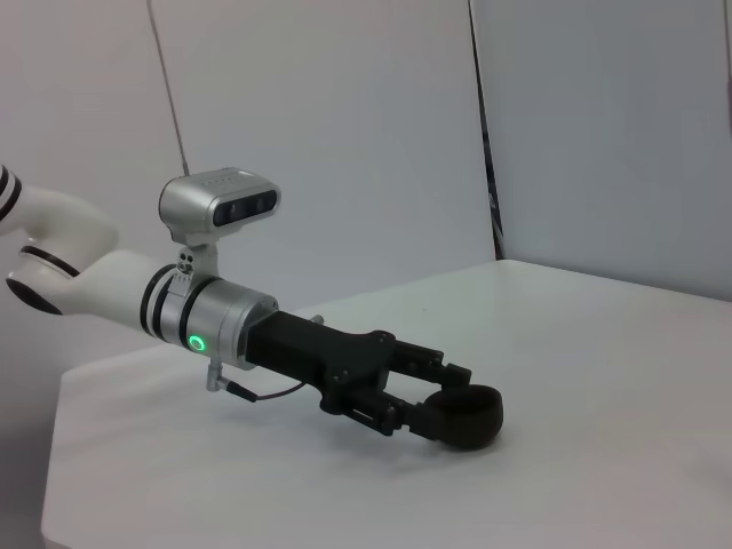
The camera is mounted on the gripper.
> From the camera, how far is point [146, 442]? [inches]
22.0
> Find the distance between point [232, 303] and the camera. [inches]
19.6
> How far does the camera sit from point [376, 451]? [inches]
18.8
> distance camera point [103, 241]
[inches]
21.7
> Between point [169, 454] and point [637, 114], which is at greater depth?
point [637, 114]
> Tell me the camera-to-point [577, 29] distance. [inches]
29.3
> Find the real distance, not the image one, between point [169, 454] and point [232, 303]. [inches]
5.1
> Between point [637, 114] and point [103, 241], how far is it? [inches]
20.6
